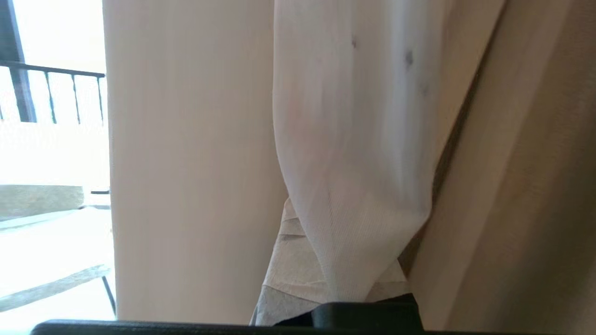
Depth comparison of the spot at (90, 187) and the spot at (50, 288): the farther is the spot at (90, 187).
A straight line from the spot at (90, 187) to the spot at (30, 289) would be 61 centimetres long.
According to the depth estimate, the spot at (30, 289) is 113 centimetres from the camera.
